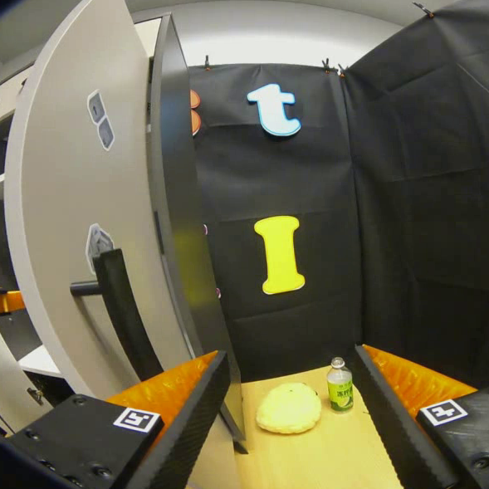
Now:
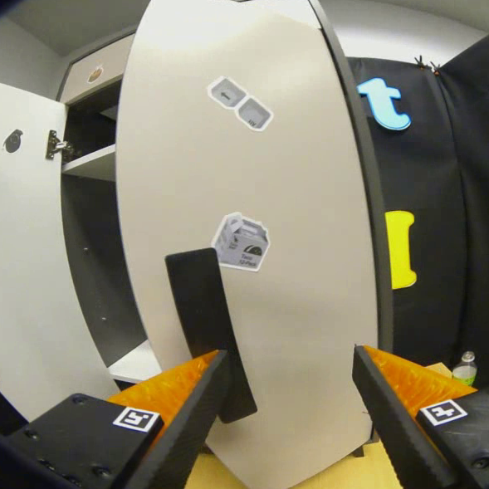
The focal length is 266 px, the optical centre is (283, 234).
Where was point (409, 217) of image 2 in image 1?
[293, 221]
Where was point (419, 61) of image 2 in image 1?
[326, 63]
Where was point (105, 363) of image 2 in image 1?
[15, 357]
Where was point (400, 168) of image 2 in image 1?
[288, 173]
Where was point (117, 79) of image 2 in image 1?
[9, 114]
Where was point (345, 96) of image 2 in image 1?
[147, 123]
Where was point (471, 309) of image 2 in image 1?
[372, 310]
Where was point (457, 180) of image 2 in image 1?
[351, 183]
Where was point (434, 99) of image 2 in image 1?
[334, 101]
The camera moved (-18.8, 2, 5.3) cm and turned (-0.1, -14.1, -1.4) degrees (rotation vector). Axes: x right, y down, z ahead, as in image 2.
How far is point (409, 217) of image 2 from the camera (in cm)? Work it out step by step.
In image 1: (293, 221)
Lens distortion: too large to triangulate
Depth ≈ 93.8 cm
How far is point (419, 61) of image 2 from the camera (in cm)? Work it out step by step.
In image 1: (326, 63)
Lens distortion: too large to triangulate
Depth ≈ 93.6 cm
